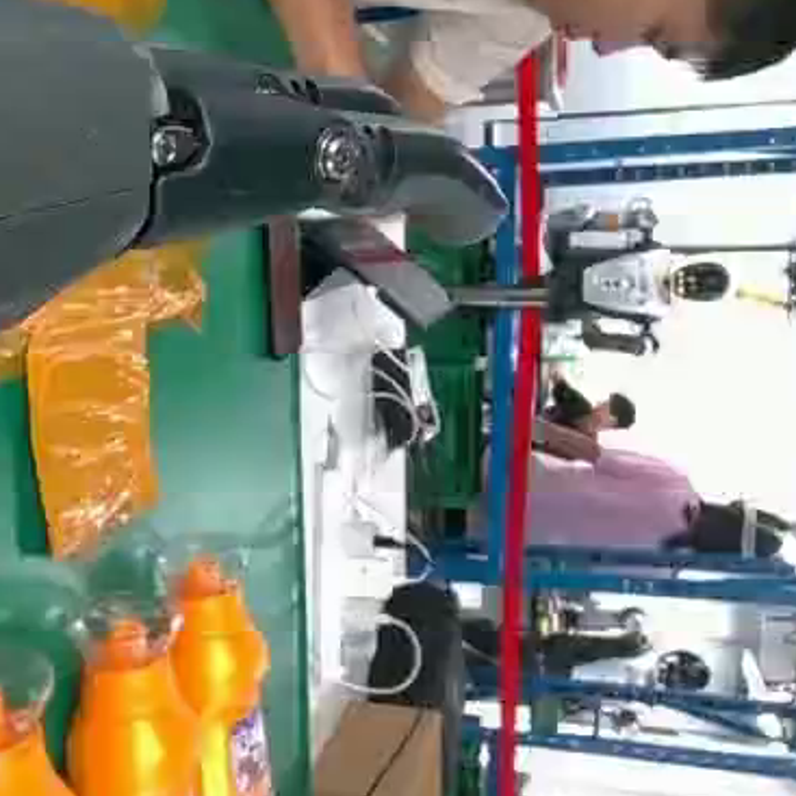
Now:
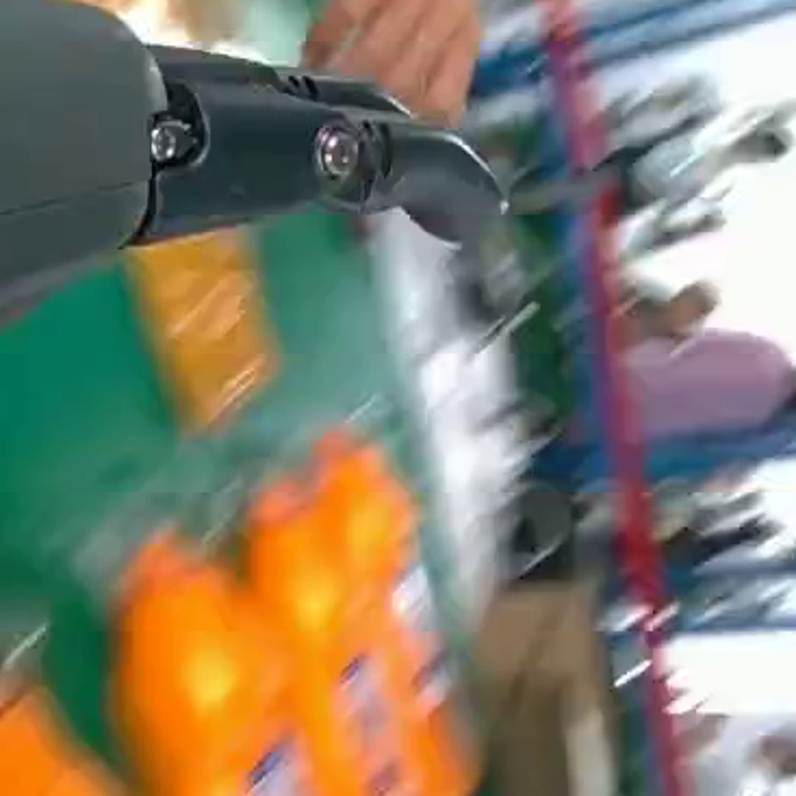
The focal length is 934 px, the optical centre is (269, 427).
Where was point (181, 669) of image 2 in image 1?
out of view
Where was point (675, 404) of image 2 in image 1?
[572, 519]
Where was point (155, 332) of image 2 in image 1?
[35, 452]
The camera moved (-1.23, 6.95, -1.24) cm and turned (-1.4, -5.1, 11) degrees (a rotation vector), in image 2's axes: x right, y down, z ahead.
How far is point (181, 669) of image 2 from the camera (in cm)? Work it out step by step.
Same point in image 1: out of view, so can't triangulate
Depth ≈ 38.7 cm
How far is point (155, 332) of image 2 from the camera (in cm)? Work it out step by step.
Same point in image 1: (35, 452)
Lens distortion: small
Corrected for the turn = (35, 452) rotated by (1.4, 5.1, -11) degrees = (128, 465)
Disparity in y = 465 - 332 = 133 px
Pixels from centre = 465 - 427 = 38 px
Depth = (focal length × move down - pixels from centre × move ahead) / disparity = (934 × 6.95 - 38 × (-1.24)) / 133 = (6491.3 - (-47.12)) / 133 = 6538.42 / 133 = 49.2 cm
